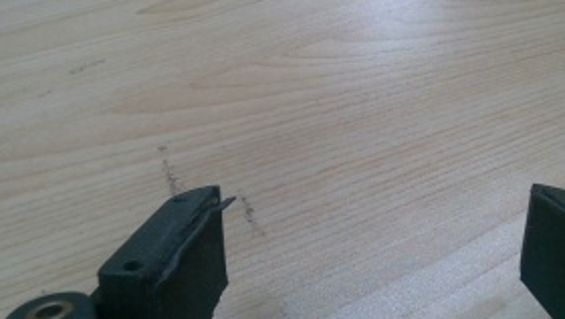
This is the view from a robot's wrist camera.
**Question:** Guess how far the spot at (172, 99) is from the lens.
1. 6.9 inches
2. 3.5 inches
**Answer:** 1

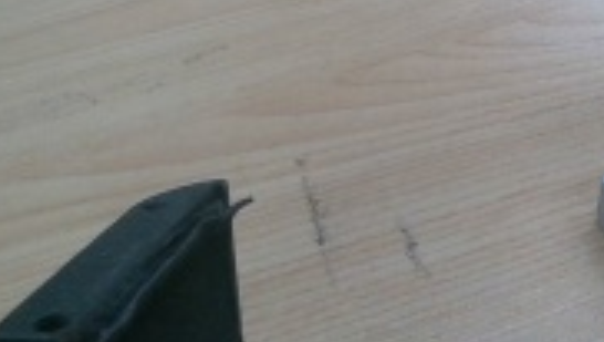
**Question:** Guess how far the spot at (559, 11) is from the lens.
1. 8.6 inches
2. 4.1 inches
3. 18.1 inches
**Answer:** 1

